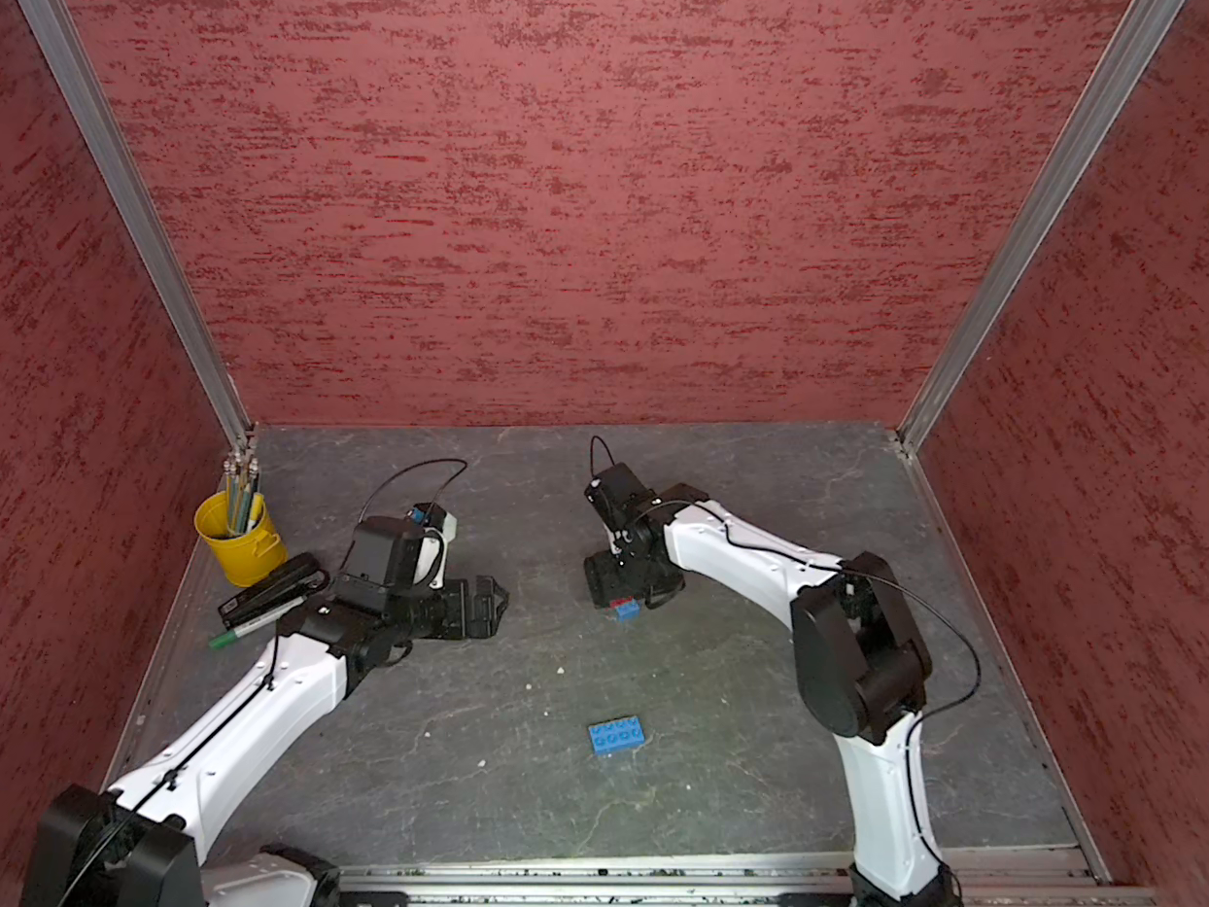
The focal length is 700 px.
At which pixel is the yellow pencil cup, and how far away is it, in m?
(246, 558), 0.982 m
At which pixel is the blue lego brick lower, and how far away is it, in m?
(622, 733), 0.881 m
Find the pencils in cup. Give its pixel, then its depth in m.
(244, 497), 0.955 m
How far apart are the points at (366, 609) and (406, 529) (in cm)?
8.3
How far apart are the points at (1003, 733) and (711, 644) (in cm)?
37.8
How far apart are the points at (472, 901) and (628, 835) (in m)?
0.190
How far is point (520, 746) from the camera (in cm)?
88.6
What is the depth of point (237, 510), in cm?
96.6
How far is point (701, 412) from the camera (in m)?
1.235
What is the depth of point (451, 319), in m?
1.085
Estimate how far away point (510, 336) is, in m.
1.111
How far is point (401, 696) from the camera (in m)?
0.927
